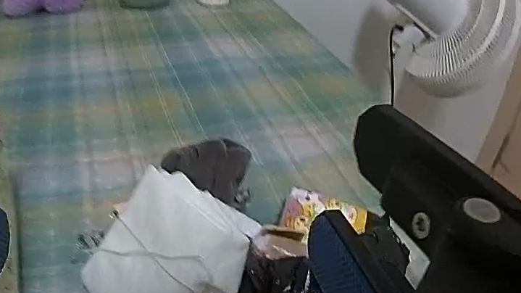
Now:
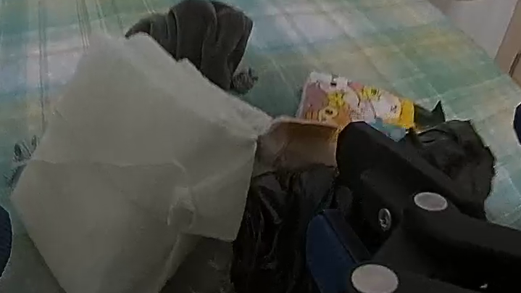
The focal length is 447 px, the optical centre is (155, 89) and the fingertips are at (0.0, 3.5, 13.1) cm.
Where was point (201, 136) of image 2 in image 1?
[216, 240]
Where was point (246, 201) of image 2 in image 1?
[242, 277]
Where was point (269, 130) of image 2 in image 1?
[258, 235]
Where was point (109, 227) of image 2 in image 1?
out of view
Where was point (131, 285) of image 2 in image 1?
out of view
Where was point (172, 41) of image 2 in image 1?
[196, 171]
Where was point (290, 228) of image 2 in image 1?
[267, 291]
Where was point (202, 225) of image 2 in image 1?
[214, 292]
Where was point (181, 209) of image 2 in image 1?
[202, 283]
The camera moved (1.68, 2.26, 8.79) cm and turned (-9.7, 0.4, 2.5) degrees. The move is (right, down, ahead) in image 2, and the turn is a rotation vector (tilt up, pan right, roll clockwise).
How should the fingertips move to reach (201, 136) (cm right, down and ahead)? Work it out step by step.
Same point in image 1: (216, 240)
Lens distortion: too large to triangulate
Estimated depth ≈ 12.0 cm
Right of the camera = (x - centre x) * depth / focal length = (201 - 155) * 12.0 / 447 = 1.2 cm
Down from the camera = (y - centre y) * depth / focal length = (136 - 89) * 12.0 / 447 = 1.3 cm
Offset = (right, down, depth) - fingertips = (1.2, 1.3, 12.0) - (0.0, 3.5, 13.1) = (1.2, -2.2, -1.1) cm
Between the fingers? no
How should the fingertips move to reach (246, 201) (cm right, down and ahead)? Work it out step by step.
Same point in image 1: (242, 277)
Lens distortion: too large to triangulate
Estimated depth ≈ 12.6 cm
Right of the camera ≈ 2.7 cm
Down from the camera ≈ 3.3 cm
Offset = (right, down, depth) - fingertips = (2.7, 3.3, 12.6) - (0.0, 3.5, 13.1) = (2.7, -0.2, -0.5) cm
Between the fingers? maybe
